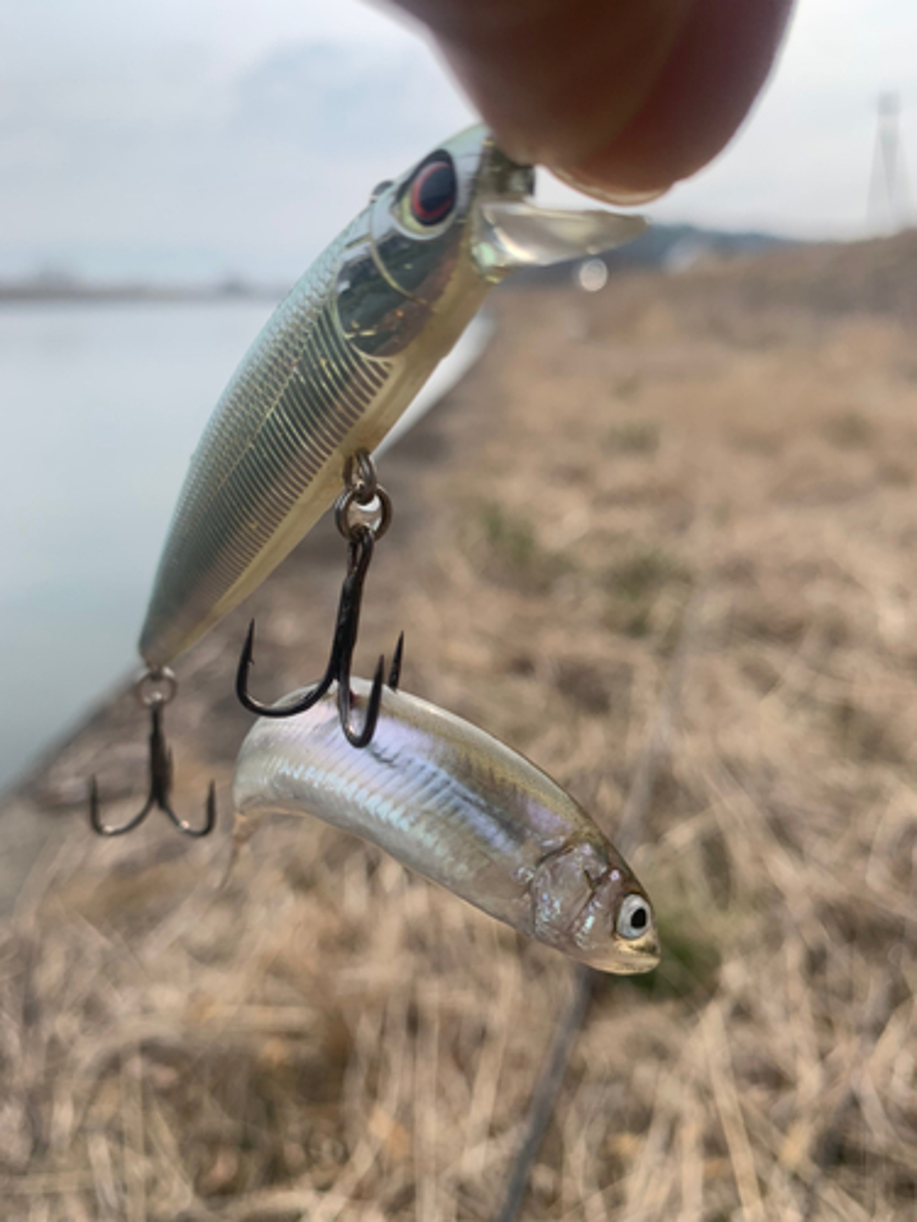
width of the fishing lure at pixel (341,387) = 0.012 meters
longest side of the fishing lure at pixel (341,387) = 0.060 meters
